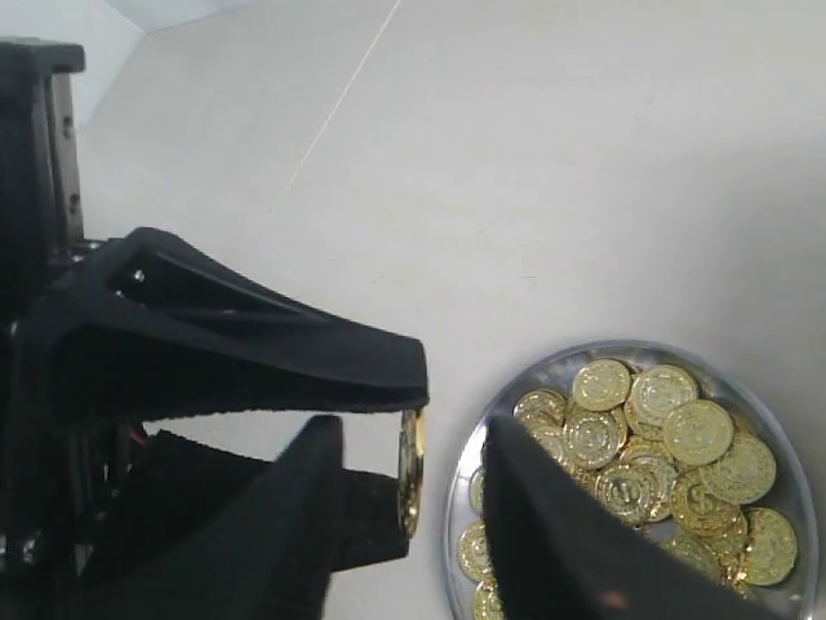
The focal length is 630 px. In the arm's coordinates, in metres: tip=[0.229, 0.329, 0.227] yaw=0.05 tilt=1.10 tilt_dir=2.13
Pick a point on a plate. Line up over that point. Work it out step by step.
Plate: at (795, 494)
Where the gripper would land: (785, 579)
Error right in the picture ≈ 0.012 m
Error up in the picture ≈ 0.035 m
Picture right, in the arm's axes = (cos(yaw), sin(yaw)) = (cos(0.05), sin(0.05)) = (0.999, 0.050)
Picture up, in the arm's axes = (-sin(yaw), cos(yaw)) = (-0.050, 0.999)
Move = error right × picture right + error up × picture up = 0.012 × (0.999, 0.050) + 0.035 × (-0.050, 0.999) = (0.010, 0.036) m
Target = tip + move = (0.229, 0.329) + (0.010, 0.036) = (0.239, 0.365) m
Distance to move = √(0.010² + 0.036²) = 0.037 m
Already lined up (within 0.02 m)? 0.037 ≥ 0.02, so no
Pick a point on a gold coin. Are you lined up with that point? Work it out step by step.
Gold coin: at (698, 432)
Where the gripper would land: (785, 579)
Error right in the picture ≈ -0.023 m
Error up in the picture ≈ 0.069 m
Picture right, in the arm's axes = (cos(yaw), sin(yaw)) = (cos(0.05), sin(0.05)) = (0.999, 0.050)
Picture up, in the arm's axes = (-sin(yaw), cos(yaw)) = (-0.050, 0.999)
Move = error right × picture right + error up × picture up = -0.023 × (0.999, 0.050) + 0.069 × (-0.050, 0.999) = (-0.026, 0.068) m
Target = tip + move = (0.229, 0.329) + (-0.026, 0.068) = (0.203, 0.397) m
Distance to move = √((-0.026)² + 0.068²) = 0.073 m
Lined up (within 0.02 m)? 0.073 ≥ 0.02, so no
